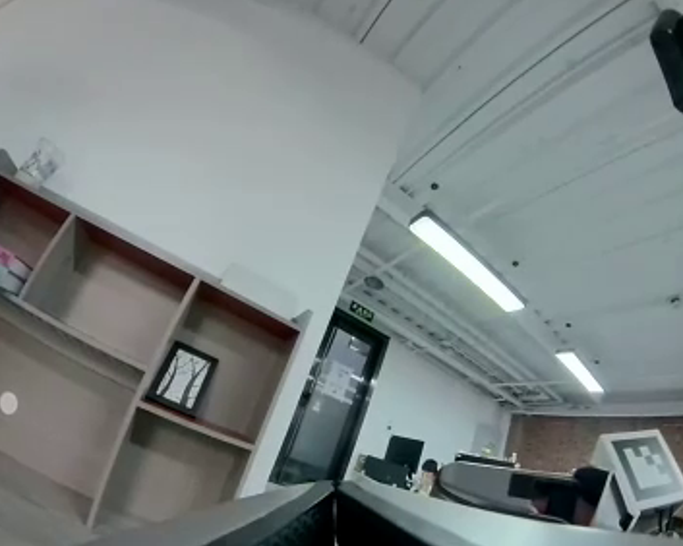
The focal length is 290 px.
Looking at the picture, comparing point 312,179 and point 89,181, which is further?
point 312,179

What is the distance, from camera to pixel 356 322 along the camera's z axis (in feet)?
13.08

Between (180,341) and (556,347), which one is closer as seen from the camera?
(180,341)

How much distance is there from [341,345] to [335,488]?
3.86m

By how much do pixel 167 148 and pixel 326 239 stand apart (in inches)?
20.80

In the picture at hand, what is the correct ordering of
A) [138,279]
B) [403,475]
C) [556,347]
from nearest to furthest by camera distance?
[138,279]
[403,475]
[556,347]

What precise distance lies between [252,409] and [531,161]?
2040mm

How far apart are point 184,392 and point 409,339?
367.4 centimetres

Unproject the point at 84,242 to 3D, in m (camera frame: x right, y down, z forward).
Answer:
(-0.581, -0.100, 0.550)

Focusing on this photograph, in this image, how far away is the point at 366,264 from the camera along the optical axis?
9.529ft

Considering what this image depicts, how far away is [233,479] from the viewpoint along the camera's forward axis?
1.645ft

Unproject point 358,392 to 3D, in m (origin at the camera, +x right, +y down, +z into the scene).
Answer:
(0.245, 1.599, 3.709)

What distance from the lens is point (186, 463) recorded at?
513mm

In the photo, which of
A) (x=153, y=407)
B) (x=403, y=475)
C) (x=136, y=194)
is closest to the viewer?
(x=153, y=407)

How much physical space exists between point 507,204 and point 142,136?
214.5 centimetres

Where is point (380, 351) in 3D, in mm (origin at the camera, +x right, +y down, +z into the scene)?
(552, 1087, 3972)

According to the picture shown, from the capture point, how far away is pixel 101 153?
660mm

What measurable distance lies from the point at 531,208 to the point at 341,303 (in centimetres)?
229.5

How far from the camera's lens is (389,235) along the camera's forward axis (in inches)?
105.82

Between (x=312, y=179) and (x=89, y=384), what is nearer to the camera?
(x=89, y=384)

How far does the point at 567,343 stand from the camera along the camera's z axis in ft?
9.70

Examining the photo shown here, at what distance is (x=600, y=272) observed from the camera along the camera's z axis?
2.04 metres

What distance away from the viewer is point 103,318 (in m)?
0.54
